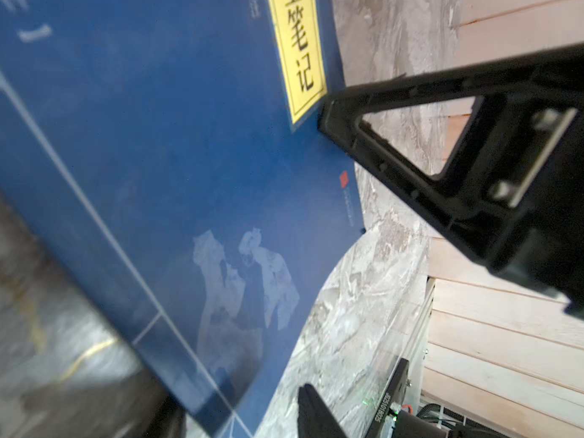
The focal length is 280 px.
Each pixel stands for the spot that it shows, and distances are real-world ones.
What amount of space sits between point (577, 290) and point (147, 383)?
13.1 centimetres

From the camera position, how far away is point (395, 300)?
0.341m

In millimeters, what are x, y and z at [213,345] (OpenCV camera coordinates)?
(-29, 43, 96)

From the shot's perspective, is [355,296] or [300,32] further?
[355,296]

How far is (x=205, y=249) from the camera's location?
86 millimetres

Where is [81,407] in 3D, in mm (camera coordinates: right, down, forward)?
(-53, 44, 61)

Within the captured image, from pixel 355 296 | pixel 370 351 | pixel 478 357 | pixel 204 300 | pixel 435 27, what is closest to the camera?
pixel 204 300

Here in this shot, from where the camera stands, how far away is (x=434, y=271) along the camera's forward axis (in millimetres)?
610

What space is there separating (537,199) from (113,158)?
11.8cm

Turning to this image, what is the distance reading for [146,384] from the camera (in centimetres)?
7.6

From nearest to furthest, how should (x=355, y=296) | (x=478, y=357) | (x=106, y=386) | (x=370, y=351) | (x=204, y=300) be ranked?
1. (x=106, y=386)
2. (x=204, y=300)
3. (x=355, y=296)
4. (x=370, y=351)
5. (x=478, y=357)

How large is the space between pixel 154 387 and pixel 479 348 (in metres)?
0.689

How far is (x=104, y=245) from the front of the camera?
0.198 feet

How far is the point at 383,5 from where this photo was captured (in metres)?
0.191

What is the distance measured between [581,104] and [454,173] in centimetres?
3.6

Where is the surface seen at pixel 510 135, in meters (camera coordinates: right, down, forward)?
(0.068, -0.025, 0.107)

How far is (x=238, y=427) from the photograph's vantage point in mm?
116

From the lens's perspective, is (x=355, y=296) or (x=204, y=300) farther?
(x=355, y=296)

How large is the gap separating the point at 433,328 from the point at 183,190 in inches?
27.16

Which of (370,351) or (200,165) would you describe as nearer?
(200,165)

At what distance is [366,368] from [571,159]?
23.9 cm

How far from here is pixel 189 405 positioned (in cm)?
8.8

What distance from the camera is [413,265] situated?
1.313ft
